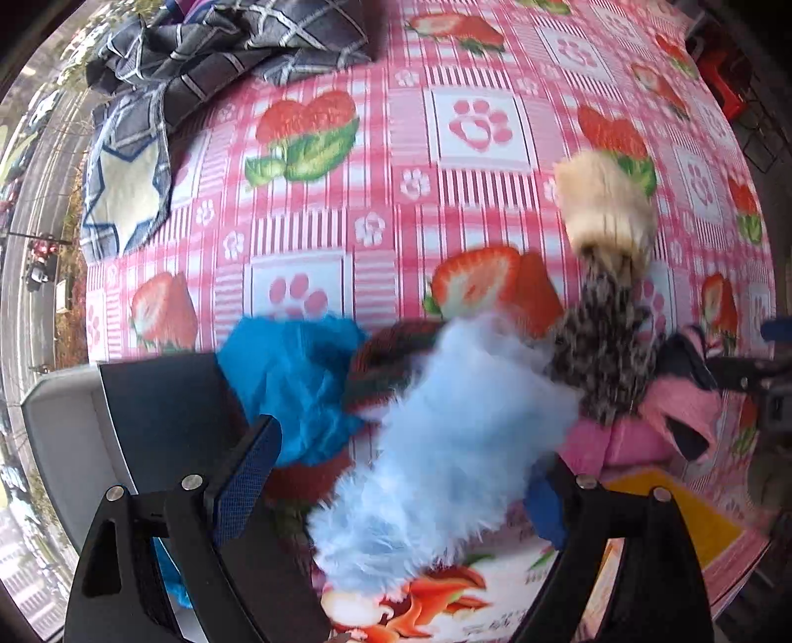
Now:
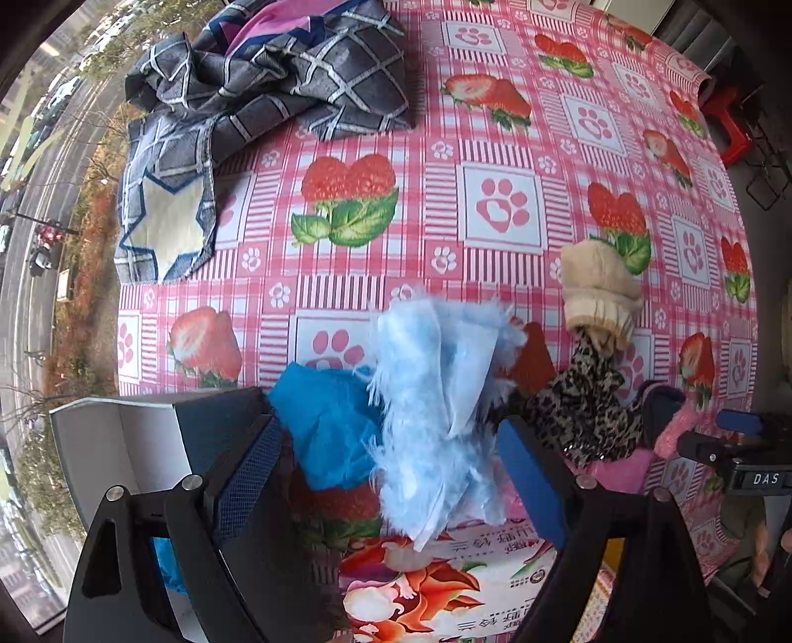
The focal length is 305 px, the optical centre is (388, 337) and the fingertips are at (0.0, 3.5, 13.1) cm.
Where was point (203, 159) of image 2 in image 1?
[156, 122]
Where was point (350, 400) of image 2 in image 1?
[303, 348]
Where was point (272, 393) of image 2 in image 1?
[220, 353]
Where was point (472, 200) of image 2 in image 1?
[444, 121]
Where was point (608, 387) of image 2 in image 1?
[630, 323]
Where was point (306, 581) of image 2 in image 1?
[293, 577]
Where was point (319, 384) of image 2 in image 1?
[265, 332]
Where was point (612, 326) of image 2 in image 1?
[627, 243]
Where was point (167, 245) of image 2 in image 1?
[125, 216]
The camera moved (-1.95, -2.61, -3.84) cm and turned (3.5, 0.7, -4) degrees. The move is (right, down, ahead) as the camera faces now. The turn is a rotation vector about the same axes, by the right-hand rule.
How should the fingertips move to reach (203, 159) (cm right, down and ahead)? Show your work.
Match in image 1: (156, 122)
Lens distortion: too large to triangulate
Depth by eye ≈ 18.8 cm
Right of the camera ≈ -15.6 cm
Down from the camera ≈ -15.0 cm
From the fingertips = (right, down, depth) − fingertips = (-15.6, -15.0, 18.8) − (0.0, 3.5, 13.1) = (-15.6, -18.5, 5.7) cm
If I closed now, would that point be between the fingertips? no
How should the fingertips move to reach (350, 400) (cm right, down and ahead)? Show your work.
Match in image 1: (303, 348)
Lens distortion: small
With the camera's turn undone = (303, 348) rotated by (-3.5, -0.7, 4) degrees = (297, 361)
Parallax in x = 297 − 350 = -53 px
Pixels from centre = 297 − 388 = -91 px
Depth = (focal length × move right − pixels from centre × move ahead) ÷ parallax = (305 × (-1.95) − (-91) × (-3.84)) ÷ (-53) = (-594.75 − 349.44) ÷ (-53) = -944.19 ÷ (-53) = 17.8 cm
Right of the camera = (x − centre x) × depth ÷ focal length = (350 − 388) × 17.8 ÷ 305 = -2.2 cm
Down from the camera = (y − centre y) × depth ÷ focal length = (400 − 337) × 17.8 ÷ 305 = 3.7 cm
From the fingertips = (right, down, depth) − fingertips = (-2.2, 3.7, 17.8) − (0.0, 3.5, 13.1) = (-2.2, 0.2, 4.7) cm
If I closed now, would that point be between the fingertips? no
